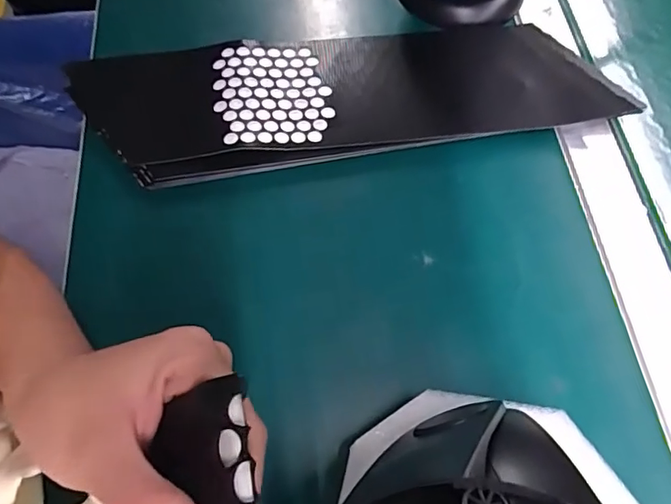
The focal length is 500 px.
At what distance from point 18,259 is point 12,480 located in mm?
134

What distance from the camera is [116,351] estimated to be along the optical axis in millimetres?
181

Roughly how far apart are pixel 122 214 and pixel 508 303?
26.0 centimetres

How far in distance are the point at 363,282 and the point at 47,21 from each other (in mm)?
588

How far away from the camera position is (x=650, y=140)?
0.376m

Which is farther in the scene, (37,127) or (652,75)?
(37,127)

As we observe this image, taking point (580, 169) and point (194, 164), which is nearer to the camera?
point (194, 164)

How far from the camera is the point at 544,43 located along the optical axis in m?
0.401

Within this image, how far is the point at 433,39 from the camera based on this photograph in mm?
391

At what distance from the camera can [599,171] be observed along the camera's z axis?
1.315 ft

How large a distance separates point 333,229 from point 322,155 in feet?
0.176

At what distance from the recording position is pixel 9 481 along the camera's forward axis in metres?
0.210

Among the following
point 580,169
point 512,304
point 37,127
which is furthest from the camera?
point 37,127

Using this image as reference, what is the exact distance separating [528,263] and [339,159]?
0.146 meters

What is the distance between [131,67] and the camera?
0.374 meters

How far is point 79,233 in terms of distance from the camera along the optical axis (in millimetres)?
328

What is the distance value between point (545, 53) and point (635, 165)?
0.362 ft

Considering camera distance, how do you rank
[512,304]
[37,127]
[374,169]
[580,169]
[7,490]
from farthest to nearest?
[37,127] → [580,169] → [374,169] → [512,304] → [7,490]

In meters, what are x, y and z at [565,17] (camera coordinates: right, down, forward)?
(0.194, -0.198, 0.420)

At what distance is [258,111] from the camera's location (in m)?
0.352

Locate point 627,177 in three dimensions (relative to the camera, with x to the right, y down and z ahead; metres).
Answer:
(0.237, -0.061, 0.406)

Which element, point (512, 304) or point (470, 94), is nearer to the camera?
point (512, 304)

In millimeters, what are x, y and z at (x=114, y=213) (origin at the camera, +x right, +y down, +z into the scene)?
(-148, -26, 333)
